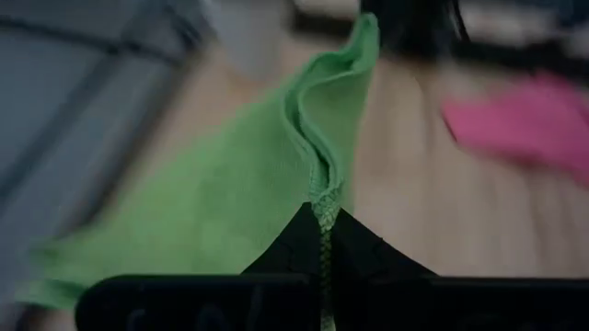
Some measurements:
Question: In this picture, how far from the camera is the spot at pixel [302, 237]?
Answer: Roughly 3.0 inches from the viewpoint.

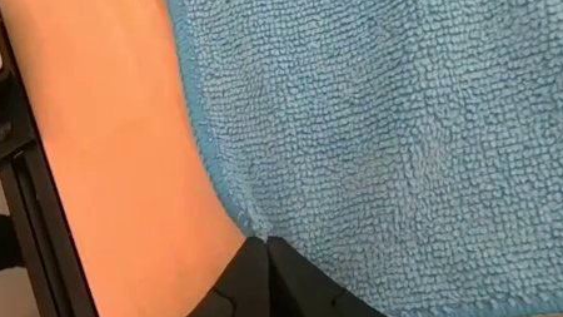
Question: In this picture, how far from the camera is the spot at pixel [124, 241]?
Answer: Roughly 5.3 inches from the viewpoint.

